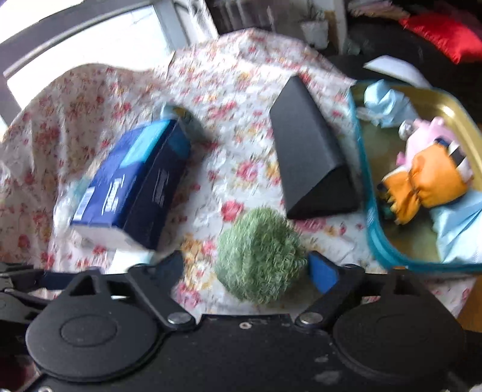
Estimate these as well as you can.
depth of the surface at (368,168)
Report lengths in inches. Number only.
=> 6.8
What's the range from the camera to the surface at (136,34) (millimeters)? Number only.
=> 1033
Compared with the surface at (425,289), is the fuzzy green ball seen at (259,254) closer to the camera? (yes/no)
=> No.
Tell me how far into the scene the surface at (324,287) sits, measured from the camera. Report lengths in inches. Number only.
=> 4.2
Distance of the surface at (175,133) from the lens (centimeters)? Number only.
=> 24.1
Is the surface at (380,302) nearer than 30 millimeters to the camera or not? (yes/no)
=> No.
